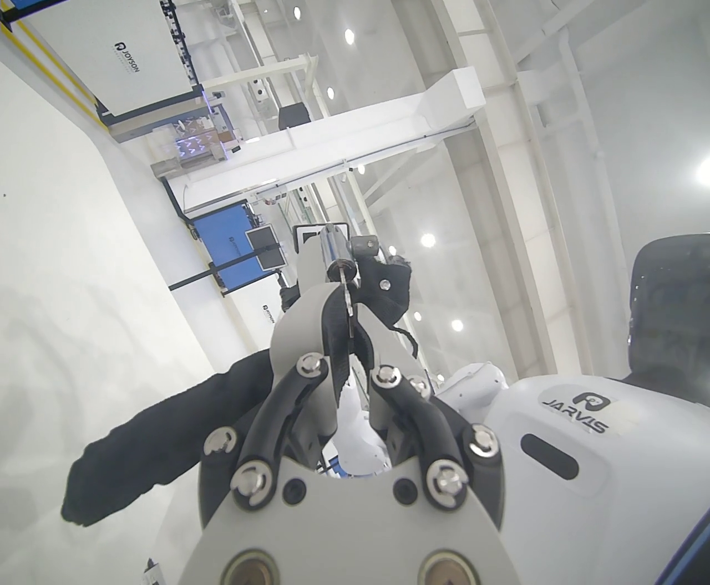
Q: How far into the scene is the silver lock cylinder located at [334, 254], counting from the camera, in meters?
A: Approximately 0.176 m.
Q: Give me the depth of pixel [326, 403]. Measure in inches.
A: It's roughly 3.7 in from the lens.
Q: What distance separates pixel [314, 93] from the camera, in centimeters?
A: Roughly 484.5 cm from the viewpoint.
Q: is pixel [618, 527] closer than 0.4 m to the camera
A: yep
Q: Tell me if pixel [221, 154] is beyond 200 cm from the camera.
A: yep
